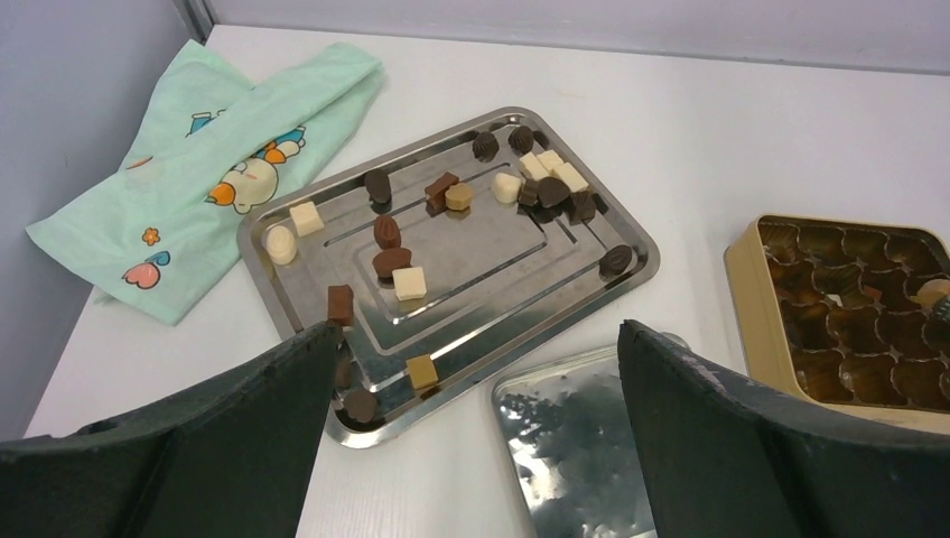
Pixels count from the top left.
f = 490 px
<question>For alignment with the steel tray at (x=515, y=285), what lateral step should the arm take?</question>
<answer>35 millimeters right, approximately.</answer>
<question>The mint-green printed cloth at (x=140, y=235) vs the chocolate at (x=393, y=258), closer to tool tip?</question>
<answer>That's the chocolate.</answer>
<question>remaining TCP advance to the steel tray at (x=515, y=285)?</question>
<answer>Something like 198 millimeters.</answer>
